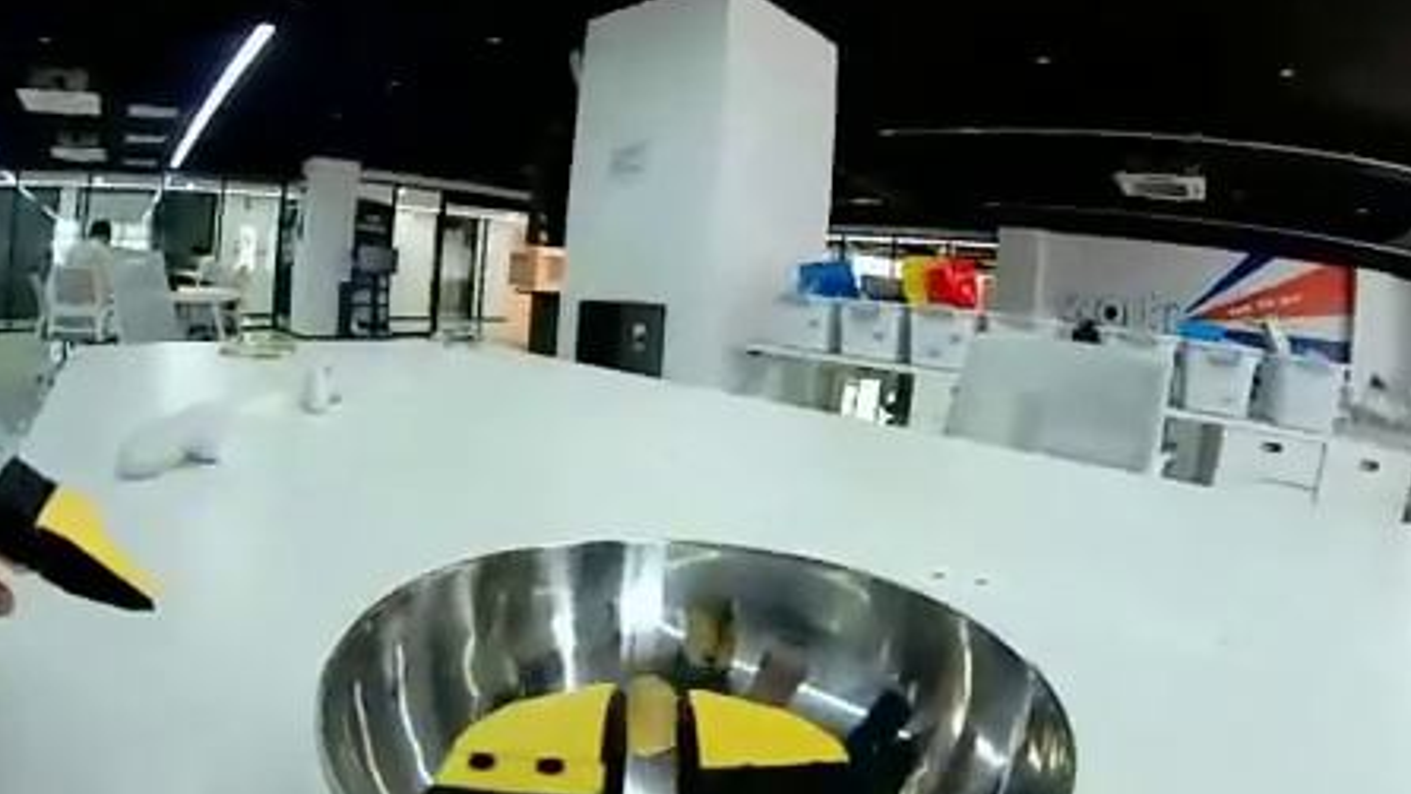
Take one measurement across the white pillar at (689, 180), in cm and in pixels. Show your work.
Physical span ~ 133.9 cm
Edges: (574, 169), (826, 194)
Apparent span = sqrt((826 - 574)**2 + (194 - 169)**2) = 253 px
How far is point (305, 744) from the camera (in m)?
0.219
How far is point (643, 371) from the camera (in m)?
2.911
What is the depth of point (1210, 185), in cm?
420.7
